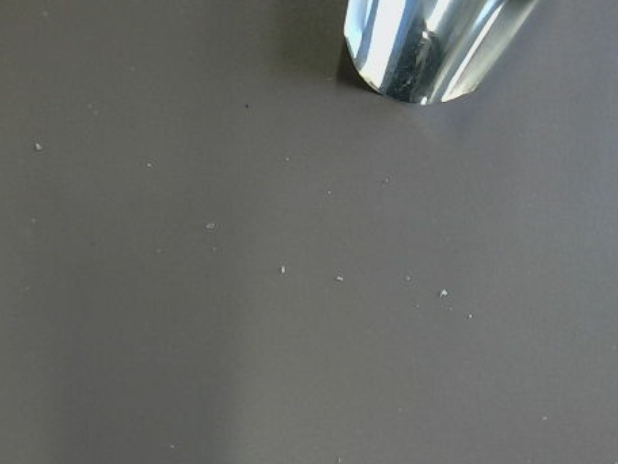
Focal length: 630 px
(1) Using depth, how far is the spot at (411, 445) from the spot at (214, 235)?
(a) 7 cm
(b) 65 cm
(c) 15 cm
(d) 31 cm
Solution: c
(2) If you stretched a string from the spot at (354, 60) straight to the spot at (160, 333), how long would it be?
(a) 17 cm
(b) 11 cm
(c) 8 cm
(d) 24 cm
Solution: a
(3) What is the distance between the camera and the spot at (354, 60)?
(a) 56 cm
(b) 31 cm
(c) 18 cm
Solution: b
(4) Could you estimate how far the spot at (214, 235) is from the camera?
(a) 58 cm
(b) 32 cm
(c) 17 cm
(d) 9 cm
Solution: b
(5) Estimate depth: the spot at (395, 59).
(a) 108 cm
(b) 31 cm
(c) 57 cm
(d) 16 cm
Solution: b
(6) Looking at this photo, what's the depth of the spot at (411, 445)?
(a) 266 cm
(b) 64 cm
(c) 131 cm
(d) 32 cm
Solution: d
